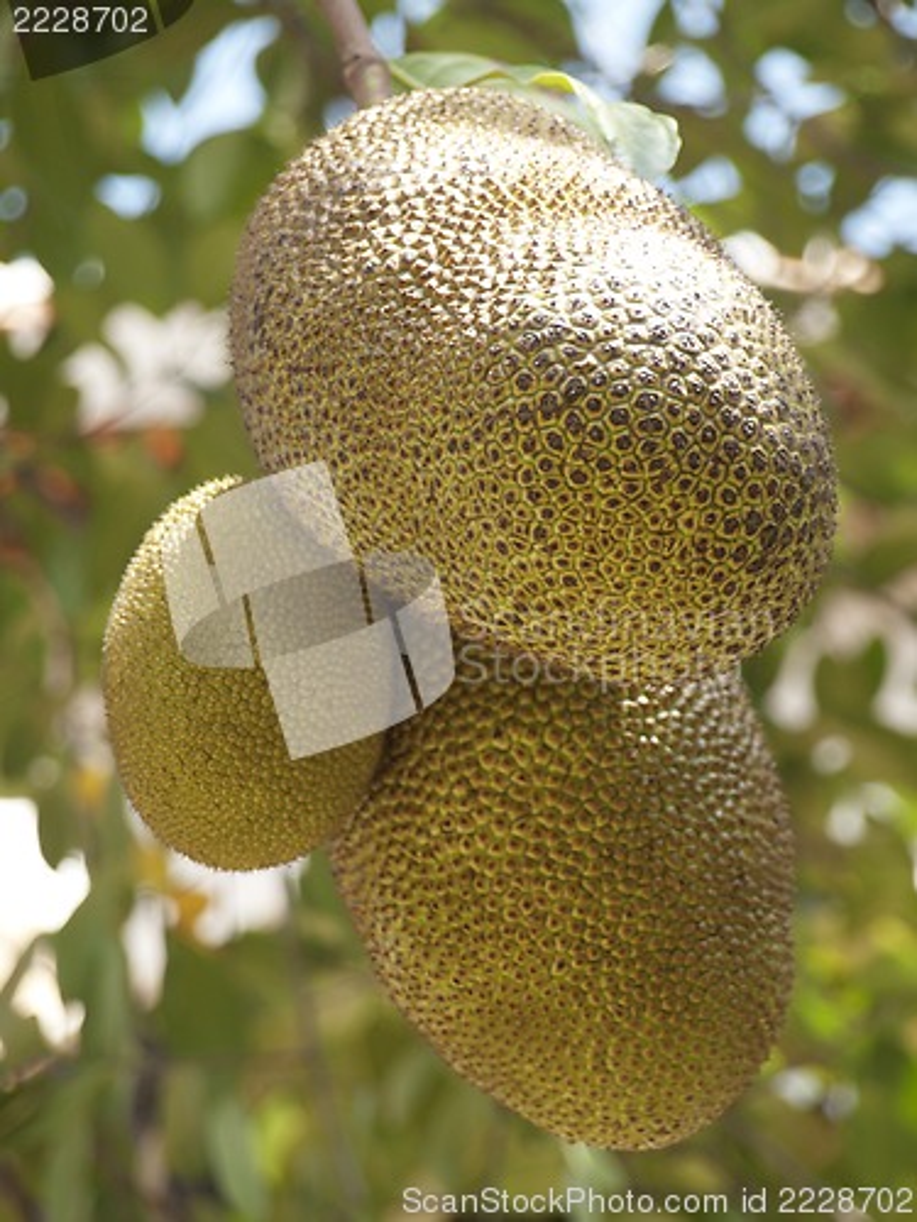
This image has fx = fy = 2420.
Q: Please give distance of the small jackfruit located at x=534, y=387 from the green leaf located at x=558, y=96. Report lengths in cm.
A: They're about 28.7 centimetres apart.
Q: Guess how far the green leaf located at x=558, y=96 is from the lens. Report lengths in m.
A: Somewhere near 1.158 metres.
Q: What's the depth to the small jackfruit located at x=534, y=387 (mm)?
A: Around 921 millimetres.
